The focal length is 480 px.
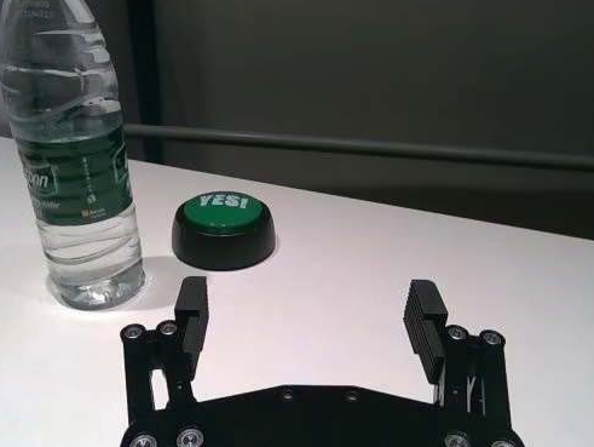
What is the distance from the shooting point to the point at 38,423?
0.24m

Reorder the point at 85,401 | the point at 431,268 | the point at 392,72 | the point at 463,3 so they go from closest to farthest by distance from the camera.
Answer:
the point at 85,401 → the point at 431,268 → the point at 463,3 → the point at 392,72

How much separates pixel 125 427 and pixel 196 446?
17.1cm

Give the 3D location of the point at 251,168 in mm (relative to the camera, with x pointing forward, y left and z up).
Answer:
(1015, 99, 115)

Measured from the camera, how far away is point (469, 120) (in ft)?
2.86

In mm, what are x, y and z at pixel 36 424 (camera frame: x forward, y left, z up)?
(242, 137, -106)

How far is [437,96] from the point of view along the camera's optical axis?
0.86m

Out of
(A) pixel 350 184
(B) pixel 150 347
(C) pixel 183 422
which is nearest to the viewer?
(C) pixel 183 422

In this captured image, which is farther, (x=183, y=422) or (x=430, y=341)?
(x=430, y=341)

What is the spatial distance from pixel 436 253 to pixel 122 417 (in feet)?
0.91

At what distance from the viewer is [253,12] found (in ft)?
2.81

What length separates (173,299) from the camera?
13.41 inches

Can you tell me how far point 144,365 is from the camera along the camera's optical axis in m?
0.13

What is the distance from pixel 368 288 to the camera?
36.3 centimetres

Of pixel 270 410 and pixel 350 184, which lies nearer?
pixel 270 410

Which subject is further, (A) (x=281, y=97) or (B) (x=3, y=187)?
(A) (x=281, y=97)

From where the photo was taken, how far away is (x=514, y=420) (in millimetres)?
261

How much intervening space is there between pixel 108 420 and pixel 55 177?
140 millimetres

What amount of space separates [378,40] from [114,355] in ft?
2.37

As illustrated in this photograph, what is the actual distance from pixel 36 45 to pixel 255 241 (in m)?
0.20

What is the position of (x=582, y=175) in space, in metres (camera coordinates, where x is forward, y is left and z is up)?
(0.880, -0.515, 0.087)

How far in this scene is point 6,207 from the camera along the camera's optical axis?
452 mm

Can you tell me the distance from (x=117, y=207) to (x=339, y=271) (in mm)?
176
